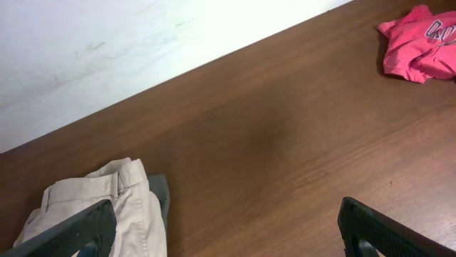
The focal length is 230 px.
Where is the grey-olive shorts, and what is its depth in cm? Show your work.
Pixel: (160, 192)
Opposite edges: (156, 175), (167, 229)
Size in the image = sqrt((167 - 156)^2 + (229 - 175)^2) = 55 px
Actual size ≈ 11.1 cm
Distance from the camera = focal length * actual size / size in the image = 230 * 11.1 / 55 = 46.4 cm
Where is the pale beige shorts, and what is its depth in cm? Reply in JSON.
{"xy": [134, 220], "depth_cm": 38.9}
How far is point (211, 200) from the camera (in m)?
0.48
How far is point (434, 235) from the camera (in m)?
0.41
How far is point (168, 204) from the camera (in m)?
0.47
